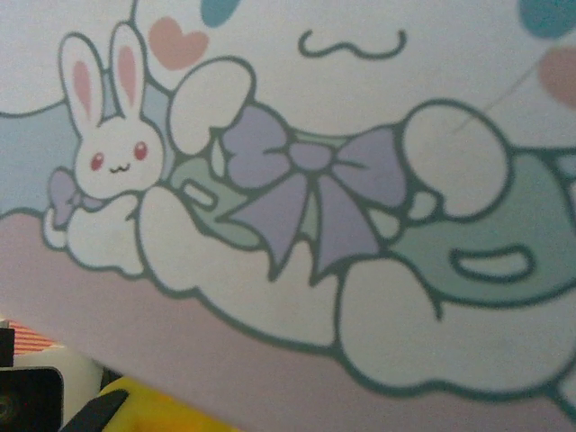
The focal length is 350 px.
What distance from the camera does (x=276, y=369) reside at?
0.187ft

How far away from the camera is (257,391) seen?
57 millimetres
